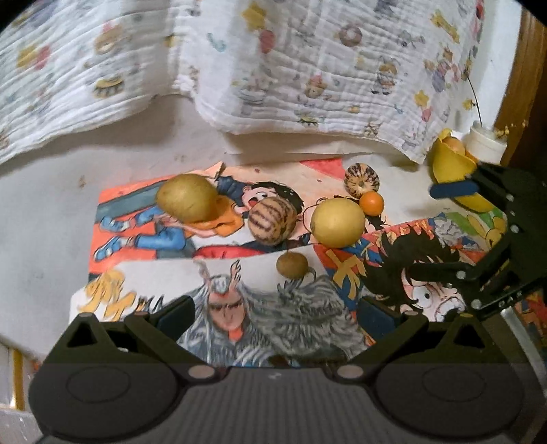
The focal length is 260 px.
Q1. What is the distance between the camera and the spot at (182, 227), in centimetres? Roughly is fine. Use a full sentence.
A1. The distance from the camera to the spot at (182, 227) comes out to 27 centimetres.

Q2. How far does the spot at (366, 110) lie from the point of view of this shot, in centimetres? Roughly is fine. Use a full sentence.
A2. In camera coordinates, the spot at (366, 110) has a depth of 33 centimetres.

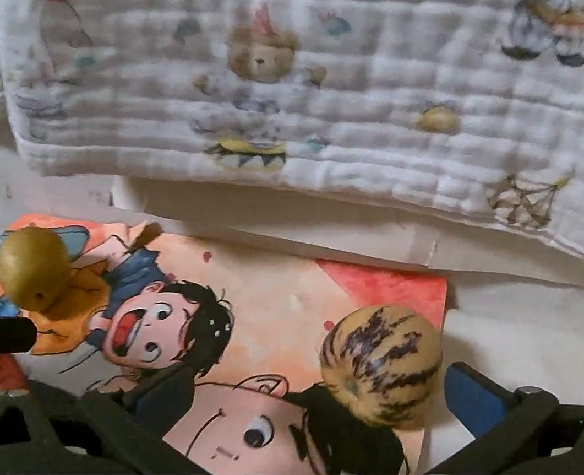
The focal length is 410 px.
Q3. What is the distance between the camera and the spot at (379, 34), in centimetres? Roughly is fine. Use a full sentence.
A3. The distance from the camera to the spot at (379, 34) comes out to 15 centimetres.

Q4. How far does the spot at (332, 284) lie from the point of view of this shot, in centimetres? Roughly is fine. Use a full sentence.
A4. In camera coordinates, the spot at (332, 284) has a depth of 24 centimetres.

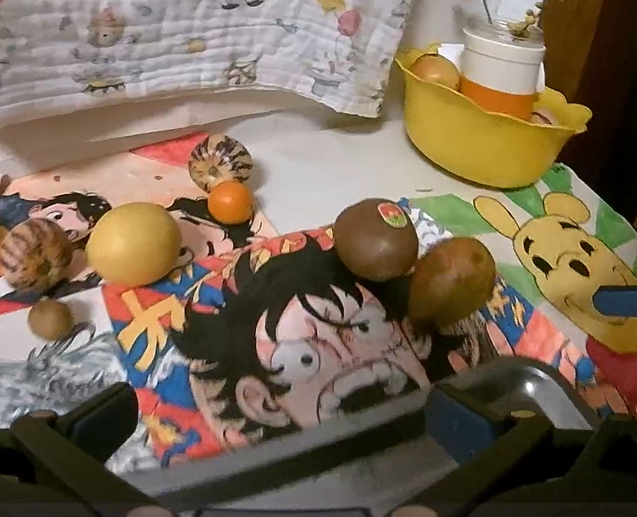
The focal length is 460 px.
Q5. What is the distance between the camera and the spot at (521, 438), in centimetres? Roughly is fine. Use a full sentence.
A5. The distance from the camera to the spot at (521, 438) comes out to 8 centimetres.

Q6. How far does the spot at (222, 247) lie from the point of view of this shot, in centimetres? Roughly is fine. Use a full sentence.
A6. In camera coordinates, the spot at (222, 247) has a depth of 33 centimetres.

